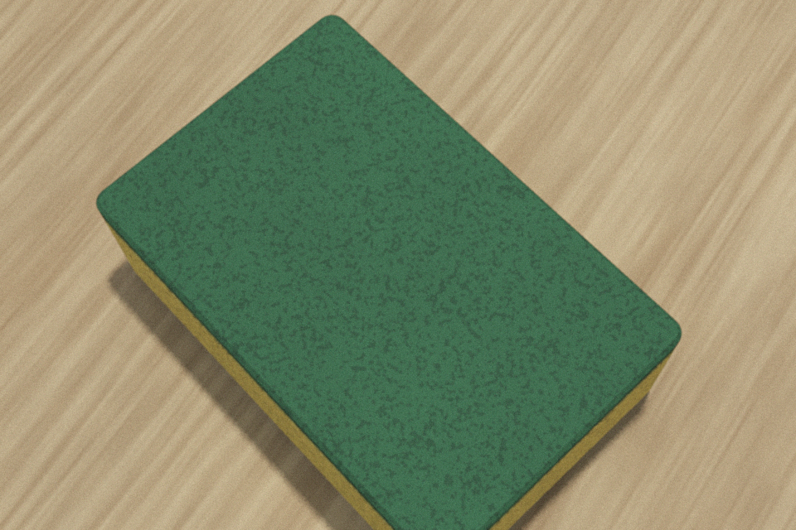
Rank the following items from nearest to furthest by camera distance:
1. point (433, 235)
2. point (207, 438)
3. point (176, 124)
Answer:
point (433, 235), point (207, 438), point (176, 124)

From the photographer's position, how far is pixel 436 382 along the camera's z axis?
0.804ft

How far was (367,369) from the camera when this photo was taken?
246 mm

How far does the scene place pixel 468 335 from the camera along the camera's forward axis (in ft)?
0.816

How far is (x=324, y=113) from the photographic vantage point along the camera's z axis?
27.0 centimetres

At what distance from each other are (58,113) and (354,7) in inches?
3.29

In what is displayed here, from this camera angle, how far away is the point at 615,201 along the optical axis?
0.302 m

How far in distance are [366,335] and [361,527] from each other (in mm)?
50

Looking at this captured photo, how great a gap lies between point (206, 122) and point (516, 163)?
0.269 ft

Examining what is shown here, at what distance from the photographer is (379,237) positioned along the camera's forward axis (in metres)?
0.258

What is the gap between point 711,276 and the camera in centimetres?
29.3

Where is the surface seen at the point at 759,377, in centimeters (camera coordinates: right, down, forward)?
(8.5, 2.6, 28.3)

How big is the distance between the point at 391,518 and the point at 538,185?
0.344 ft

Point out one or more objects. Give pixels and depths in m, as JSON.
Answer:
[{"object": "sponge", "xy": [388, 288], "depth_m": 0.253}]

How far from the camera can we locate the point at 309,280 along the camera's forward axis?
10.01 inches

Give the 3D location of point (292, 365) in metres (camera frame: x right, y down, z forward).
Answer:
(-0.022, 0.021, 0.247)

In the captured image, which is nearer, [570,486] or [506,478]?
[506,478]

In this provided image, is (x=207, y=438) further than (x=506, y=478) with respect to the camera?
Yes
